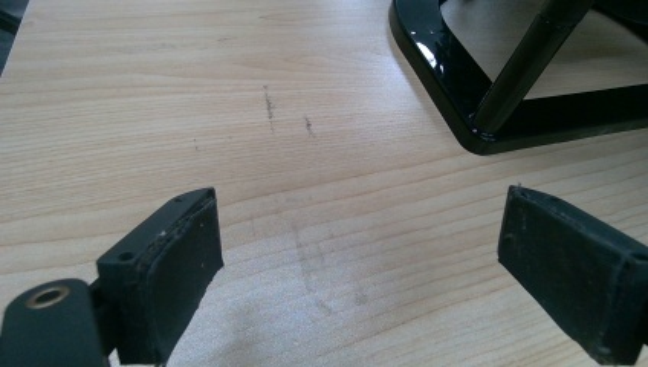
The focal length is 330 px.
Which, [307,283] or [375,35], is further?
[375,35]

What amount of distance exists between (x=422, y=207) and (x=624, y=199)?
12.1 cm

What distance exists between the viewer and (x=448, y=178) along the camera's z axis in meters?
0.186

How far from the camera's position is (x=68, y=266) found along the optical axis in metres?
0.141

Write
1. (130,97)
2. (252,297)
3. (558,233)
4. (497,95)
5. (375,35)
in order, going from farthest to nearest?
1. (375,35)
2. (130,97)
3. (497,95)
4. (252,297)
5. (558,233)

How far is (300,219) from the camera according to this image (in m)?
0.163

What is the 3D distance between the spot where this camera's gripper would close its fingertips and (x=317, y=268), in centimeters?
4.9

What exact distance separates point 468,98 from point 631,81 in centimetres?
15.6

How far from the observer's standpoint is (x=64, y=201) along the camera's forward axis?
0.159 meters

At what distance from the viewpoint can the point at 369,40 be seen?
0.257 m

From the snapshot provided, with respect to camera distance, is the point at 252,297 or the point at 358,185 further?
the point at 358,185

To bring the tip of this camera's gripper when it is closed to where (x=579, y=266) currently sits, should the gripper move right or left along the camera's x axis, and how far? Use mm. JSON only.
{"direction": "right", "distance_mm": 45}

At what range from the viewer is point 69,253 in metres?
0.144

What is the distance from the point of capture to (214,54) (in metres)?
0.232

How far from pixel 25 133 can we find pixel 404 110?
218mm

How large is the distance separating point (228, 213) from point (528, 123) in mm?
182

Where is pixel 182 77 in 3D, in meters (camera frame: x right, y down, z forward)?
(-0.092, -0.070, 0.216)

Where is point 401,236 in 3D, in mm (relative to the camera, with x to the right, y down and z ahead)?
(38, 26, 162)

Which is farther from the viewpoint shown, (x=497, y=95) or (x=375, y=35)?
(x=375, y=35)

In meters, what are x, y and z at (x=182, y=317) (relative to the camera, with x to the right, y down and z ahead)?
(-0.032, 0.030, 0.074)

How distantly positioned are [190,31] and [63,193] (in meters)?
0.147

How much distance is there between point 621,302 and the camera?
62 millimetres

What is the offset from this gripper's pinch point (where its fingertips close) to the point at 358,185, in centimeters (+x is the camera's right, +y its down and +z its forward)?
(0.9, -0.6, 6.4)

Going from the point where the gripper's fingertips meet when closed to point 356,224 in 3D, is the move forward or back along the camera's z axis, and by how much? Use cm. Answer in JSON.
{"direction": "forward", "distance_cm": 5.1}

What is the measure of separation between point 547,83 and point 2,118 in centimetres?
35.3

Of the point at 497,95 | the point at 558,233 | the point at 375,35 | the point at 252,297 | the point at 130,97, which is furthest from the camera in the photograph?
the point at 375,35

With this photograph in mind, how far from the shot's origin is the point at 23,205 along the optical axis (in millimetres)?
156
